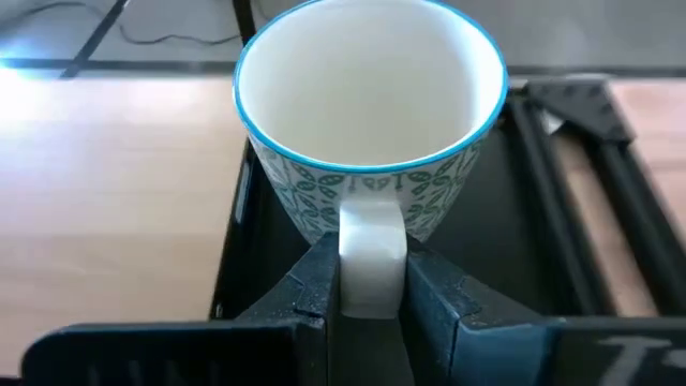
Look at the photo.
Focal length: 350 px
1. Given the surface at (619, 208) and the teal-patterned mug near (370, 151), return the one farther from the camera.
surface at (619, 208)
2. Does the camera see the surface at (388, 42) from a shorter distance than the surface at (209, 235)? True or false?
True
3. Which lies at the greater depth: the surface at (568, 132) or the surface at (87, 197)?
surface at (568, 132)
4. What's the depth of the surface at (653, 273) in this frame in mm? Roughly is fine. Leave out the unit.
206
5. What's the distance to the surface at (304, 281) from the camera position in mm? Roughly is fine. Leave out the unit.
73
